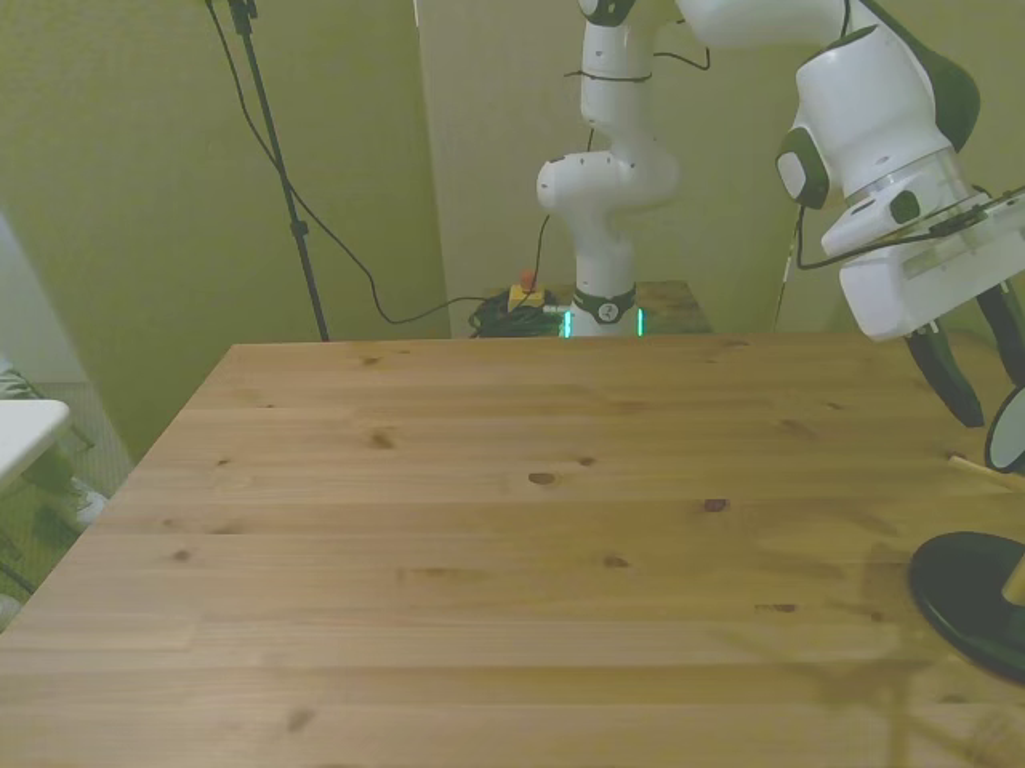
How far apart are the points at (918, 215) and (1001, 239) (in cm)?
12.3
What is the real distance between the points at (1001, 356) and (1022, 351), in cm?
1.8
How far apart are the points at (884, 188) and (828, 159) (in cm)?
6.7
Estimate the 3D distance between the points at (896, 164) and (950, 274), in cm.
10.3
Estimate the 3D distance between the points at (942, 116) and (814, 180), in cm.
12.7
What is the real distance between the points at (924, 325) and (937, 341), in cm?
1.7
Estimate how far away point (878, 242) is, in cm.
51.1
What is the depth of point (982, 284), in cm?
54.6
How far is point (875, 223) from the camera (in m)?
0.503
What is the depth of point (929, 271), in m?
0.525
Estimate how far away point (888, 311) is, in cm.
50.6
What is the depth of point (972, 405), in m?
0.526
